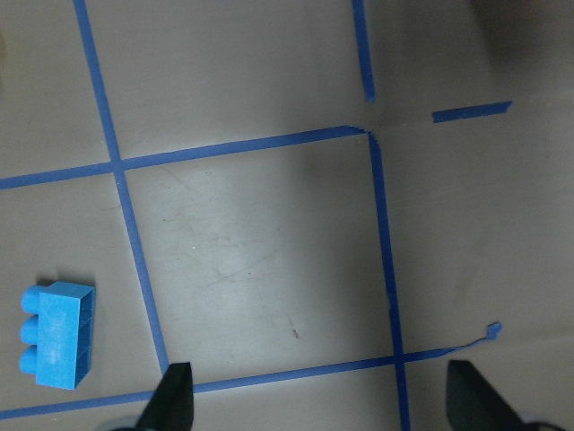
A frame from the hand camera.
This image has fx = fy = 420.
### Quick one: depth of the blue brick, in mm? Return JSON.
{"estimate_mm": 394}

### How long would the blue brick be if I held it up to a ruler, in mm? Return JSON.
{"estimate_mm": 99}

